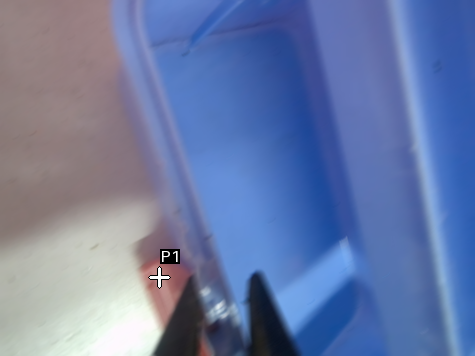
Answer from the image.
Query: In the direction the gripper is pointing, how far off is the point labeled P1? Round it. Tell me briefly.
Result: About 3 cm, forward only.
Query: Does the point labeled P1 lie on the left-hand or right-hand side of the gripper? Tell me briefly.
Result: Going by the photo, left.
